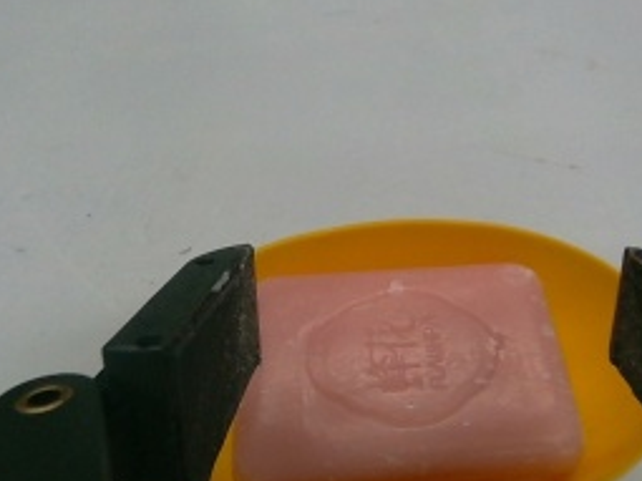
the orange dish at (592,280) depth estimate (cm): 13.5
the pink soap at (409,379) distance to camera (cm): 12.1
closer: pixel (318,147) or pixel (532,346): pixel (532,346)
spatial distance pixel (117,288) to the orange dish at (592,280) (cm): 15.8
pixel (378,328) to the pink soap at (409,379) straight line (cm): 1.4
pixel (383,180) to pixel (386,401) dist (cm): 12.1
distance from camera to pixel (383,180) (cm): 22.3
